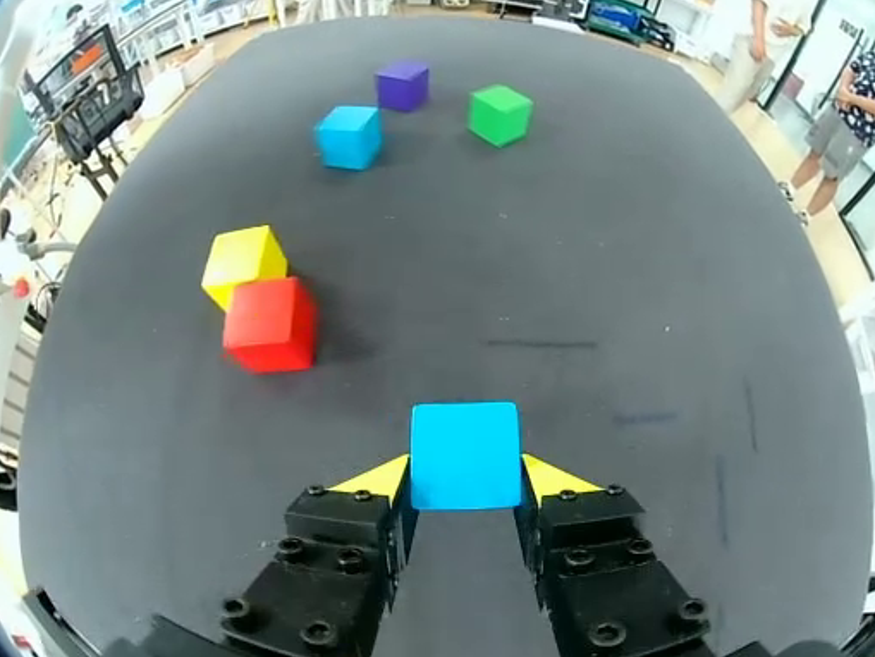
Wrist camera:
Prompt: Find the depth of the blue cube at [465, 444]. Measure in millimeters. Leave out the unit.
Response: 98

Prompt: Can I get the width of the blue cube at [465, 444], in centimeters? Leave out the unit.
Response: 3.0

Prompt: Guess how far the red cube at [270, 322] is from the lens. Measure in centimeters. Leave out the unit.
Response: 12.3

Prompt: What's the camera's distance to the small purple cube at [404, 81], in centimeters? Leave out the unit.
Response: 21.4

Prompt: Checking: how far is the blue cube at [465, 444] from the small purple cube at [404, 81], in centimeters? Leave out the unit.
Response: 24.5

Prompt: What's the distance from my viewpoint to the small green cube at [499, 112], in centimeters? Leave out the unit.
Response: 20.4

